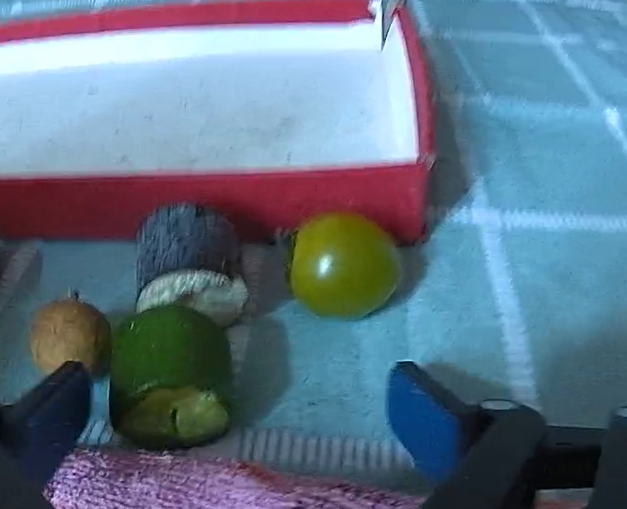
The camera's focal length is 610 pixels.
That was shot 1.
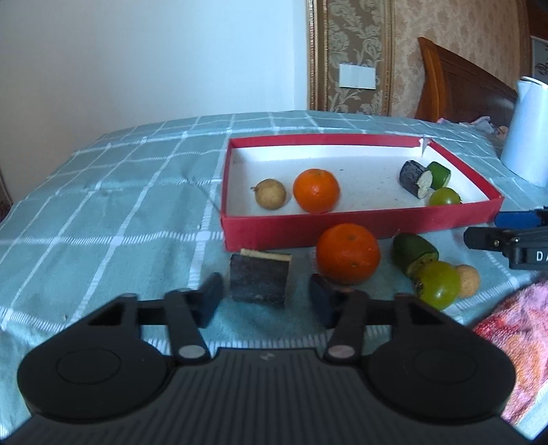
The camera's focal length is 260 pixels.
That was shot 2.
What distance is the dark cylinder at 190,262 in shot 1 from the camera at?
171 mm
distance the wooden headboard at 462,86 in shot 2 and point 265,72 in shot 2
1074 mm
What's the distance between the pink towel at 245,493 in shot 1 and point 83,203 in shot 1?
128 mm
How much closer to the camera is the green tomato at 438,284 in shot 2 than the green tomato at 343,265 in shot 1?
52 mm
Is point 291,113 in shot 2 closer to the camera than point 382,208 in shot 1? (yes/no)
No
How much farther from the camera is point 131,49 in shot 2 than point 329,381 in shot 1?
410 mm
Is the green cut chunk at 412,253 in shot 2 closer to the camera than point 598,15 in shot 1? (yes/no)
Yes
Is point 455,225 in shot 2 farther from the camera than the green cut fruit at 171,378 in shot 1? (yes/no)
Yes
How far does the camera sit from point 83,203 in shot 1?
211 mm
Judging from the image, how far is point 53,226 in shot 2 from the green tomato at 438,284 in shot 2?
376 mm
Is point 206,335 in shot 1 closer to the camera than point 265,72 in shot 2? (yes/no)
Yes
